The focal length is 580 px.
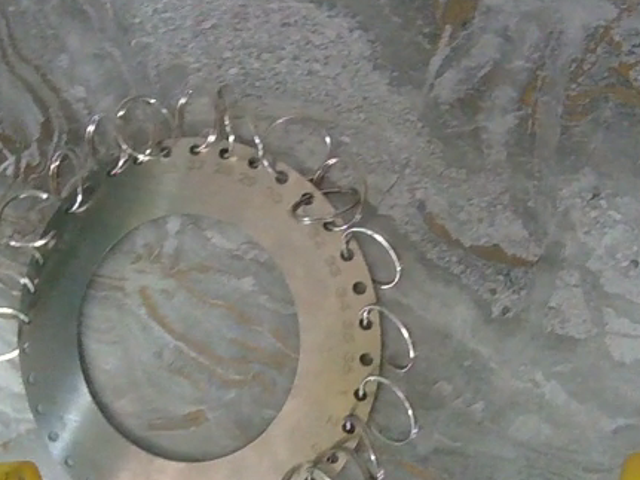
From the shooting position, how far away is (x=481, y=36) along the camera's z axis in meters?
0.18

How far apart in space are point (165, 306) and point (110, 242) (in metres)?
0.03

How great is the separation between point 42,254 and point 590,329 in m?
0.20

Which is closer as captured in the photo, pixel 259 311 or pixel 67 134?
pixel 259 311

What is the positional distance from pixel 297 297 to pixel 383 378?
0.04 metres

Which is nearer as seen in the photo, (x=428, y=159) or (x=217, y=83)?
(x=428, y=159)

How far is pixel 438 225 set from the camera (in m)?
0.18

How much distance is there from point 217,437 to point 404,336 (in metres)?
0.07

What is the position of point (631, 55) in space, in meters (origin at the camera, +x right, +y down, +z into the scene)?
(0.092, -0.054, 0.171)

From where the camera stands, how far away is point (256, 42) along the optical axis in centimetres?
20.5

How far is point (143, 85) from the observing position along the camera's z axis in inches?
8.53

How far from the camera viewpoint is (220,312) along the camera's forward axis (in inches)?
7.97

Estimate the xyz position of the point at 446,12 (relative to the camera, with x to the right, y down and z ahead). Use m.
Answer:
(0.040, -0.072, 0.187)

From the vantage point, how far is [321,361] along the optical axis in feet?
0.62

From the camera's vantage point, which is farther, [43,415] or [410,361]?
[43,415]

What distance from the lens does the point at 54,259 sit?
0.22 m

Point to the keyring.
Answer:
(327, 333)

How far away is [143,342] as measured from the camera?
8.27 inches
